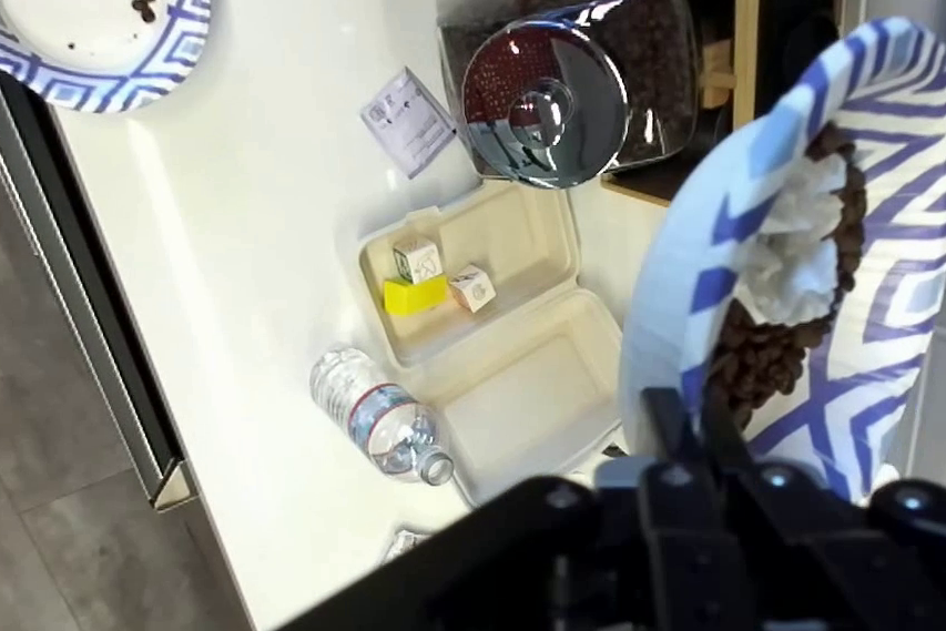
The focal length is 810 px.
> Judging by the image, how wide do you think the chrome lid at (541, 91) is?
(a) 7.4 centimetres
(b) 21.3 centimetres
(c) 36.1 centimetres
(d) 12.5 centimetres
(d) 12.5 centimetres
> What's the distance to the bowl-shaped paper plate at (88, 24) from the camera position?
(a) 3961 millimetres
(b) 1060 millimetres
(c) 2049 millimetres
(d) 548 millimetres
(d) 548 millimetres
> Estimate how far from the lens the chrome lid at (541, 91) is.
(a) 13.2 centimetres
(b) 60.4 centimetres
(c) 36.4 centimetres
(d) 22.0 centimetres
(b) 60.4 centimetres
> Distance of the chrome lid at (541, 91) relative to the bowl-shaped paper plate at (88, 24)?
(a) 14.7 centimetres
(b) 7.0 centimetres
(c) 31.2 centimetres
(c) 31.2 centimetres
